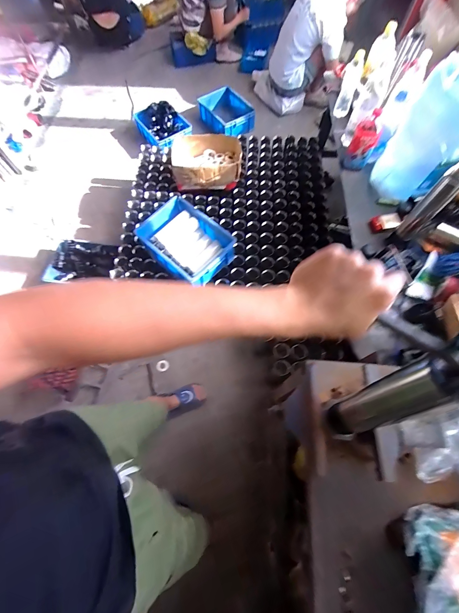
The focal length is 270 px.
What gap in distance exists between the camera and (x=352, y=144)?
3.785 feet

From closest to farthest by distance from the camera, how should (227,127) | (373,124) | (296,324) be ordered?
1. (296,324)
2. (373,124)
3. (227,127)

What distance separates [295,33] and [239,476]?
2927 millimetres

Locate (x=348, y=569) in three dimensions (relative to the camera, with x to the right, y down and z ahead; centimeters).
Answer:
(25.7, 56.8, 56.9)

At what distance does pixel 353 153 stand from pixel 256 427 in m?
1.30

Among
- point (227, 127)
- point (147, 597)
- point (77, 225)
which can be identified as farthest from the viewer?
point (227, 127)

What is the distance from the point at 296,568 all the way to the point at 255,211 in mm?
1612

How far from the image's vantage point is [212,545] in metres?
1.08

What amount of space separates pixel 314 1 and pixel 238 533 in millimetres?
3166

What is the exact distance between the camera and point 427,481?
1.919ft

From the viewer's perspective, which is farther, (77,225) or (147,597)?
(77,225)

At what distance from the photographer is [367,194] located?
118.1 cm

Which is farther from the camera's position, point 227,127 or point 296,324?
point 227,127

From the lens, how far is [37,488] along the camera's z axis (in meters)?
0.31

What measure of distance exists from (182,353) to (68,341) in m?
1.27

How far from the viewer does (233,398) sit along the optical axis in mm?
1390

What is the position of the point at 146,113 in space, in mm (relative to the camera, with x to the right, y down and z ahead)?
(-681, -1575, 2215)

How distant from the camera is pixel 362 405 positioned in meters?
0.43

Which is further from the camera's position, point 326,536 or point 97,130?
point 97,130

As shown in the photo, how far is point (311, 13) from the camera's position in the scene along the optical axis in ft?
6.33

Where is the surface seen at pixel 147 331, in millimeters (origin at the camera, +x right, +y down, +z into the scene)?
(-76, 23, 246)

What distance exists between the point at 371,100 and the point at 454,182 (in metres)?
0.64

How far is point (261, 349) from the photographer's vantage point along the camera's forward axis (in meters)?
1.42
